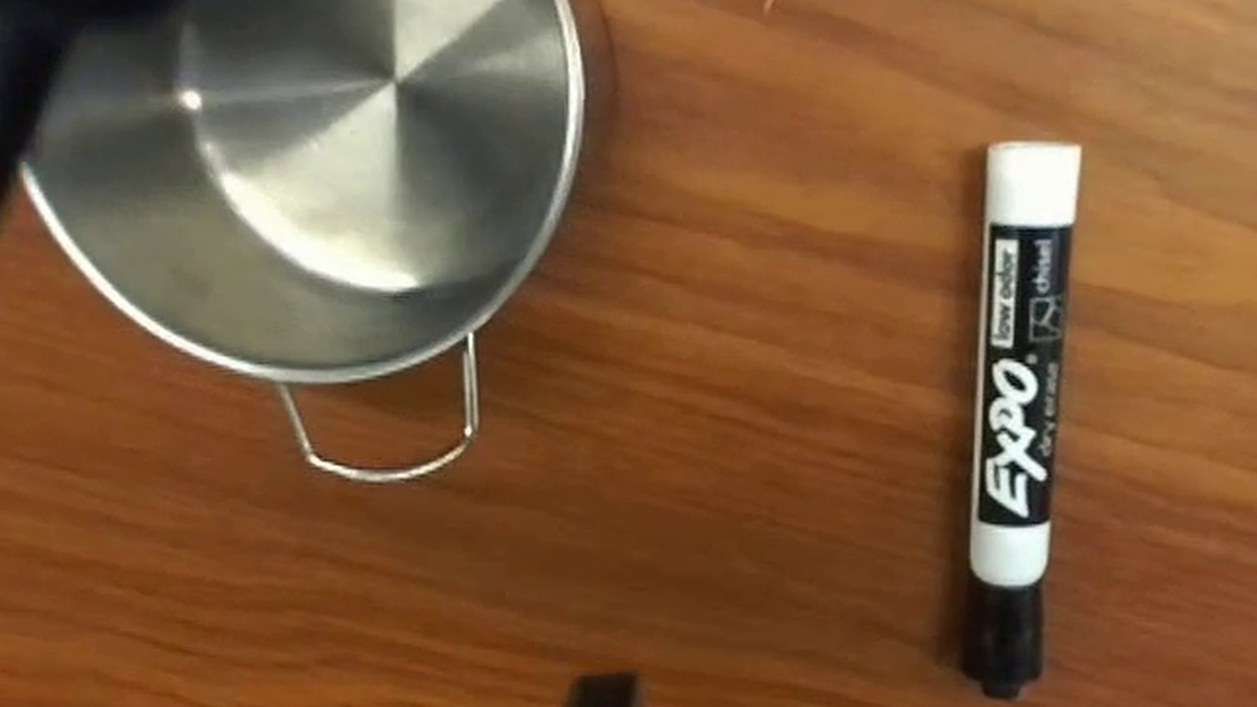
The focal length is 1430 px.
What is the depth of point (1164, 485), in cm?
32.2
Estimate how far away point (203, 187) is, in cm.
28.8
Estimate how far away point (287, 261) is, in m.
0.29
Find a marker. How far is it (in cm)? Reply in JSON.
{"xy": [1032, 168], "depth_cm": 28.2}
